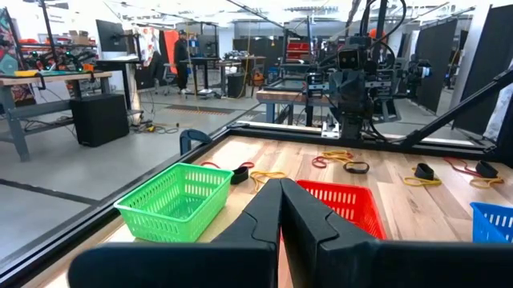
If I push the blue basket at 492,227 from its left side, will it move toward the centre or away from the centre of the photo? Answer in JSON. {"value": "away from the centre"}
Of the right or left border of the picture, which does the blue basket at 492,227 sit away from? Answer in JSON. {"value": "left"}
